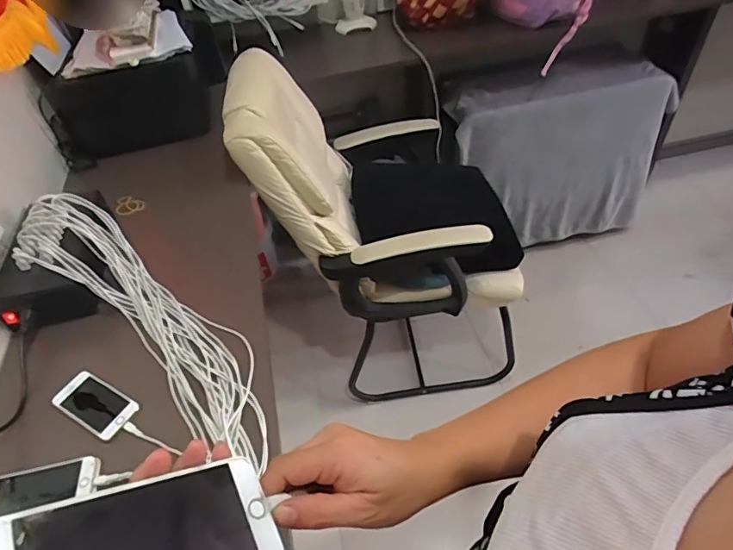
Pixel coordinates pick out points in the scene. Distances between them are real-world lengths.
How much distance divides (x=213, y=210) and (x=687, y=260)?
5.489ft

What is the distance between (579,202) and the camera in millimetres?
1734

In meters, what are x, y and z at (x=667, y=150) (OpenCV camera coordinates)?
(1.339, -0.555, 2.175)

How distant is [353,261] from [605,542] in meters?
0.903

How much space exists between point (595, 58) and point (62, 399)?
178.6cm

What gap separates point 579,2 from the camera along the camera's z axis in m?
1.266

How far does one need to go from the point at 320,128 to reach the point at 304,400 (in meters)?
0.821

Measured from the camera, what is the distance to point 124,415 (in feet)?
2.025

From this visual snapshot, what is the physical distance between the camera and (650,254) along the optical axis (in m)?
1.841

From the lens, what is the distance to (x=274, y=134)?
932mm

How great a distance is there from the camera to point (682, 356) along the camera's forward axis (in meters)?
0.323

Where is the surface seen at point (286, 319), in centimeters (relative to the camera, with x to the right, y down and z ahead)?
(-30.4, 16.8, 181.2)

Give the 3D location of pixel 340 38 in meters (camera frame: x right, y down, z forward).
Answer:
(-0.079, -0.708, 1.443)

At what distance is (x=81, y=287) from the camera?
2.361ft

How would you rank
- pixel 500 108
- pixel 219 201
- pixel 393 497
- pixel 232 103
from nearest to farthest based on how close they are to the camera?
pixel 393 497
pixel 232 103
pixel 219 201
pixel 500 108

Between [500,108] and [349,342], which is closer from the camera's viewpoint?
[500,108]

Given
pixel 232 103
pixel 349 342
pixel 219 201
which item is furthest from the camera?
pixel 349 342

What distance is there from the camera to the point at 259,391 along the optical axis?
2.096ft

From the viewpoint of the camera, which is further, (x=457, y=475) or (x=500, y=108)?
(x=500, y=108)

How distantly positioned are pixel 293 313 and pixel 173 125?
0.918 metres

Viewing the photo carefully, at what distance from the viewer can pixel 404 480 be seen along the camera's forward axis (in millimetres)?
299

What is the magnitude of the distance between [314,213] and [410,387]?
715 mm
